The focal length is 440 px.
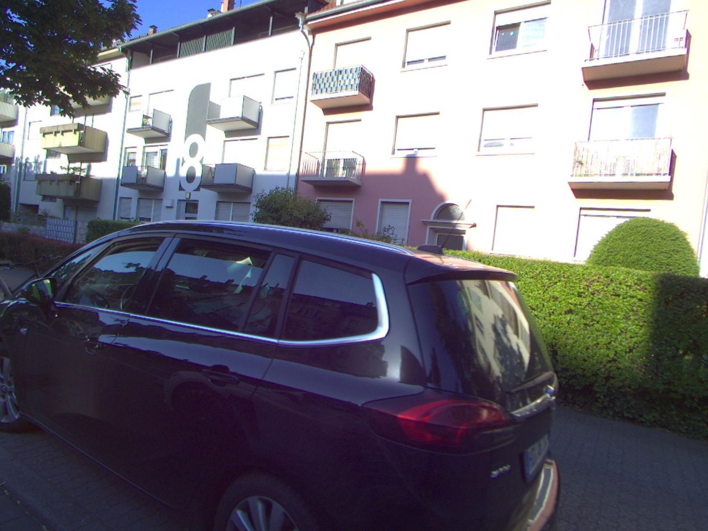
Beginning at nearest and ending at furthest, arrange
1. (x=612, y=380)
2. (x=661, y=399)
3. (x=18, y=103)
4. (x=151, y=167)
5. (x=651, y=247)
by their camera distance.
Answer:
1. (x=661, y=399)
2. (x=612, y=380)
3. (x=18, y=103)
4. (x=651, y=247)
5. (x=151, y=167)

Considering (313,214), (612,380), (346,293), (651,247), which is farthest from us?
(313,214)

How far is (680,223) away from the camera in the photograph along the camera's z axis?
432 inches

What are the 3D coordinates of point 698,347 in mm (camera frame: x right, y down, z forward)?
(3859, 882, 4817)

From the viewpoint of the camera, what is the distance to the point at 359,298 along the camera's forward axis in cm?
172

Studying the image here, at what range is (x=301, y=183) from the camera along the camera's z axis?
17868 millimetres

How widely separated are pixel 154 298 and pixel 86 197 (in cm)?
2763

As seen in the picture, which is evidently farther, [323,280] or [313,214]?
[313,214]

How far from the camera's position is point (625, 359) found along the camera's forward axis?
4.85 meters

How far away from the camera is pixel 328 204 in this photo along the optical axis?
1722 centimetres

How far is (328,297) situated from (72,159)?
32440 millimetres

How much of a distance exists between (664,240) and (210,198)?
17939 millimetres

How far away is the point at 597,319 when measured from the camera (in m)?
5.01

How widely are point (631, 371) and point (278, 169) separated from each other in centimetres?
1620

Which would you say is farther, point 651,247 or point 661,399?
point 651,247

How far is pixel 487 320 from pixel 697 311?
4.23 m

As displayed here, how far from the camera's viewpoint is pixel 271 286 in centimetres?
199

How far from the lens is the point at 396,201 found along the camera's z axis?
15.4 meters

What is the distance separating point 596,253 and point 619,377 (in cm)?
610

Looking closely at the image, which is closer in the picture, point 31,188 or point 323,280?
point 323,280

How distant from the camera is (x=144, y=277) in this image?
2368mm

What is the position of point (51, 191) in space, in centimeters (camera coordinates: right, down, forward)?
(-1796, -421, 2635)

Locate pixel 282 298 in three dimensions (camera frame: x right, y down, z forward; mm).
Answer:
(-312, 136, 1906)
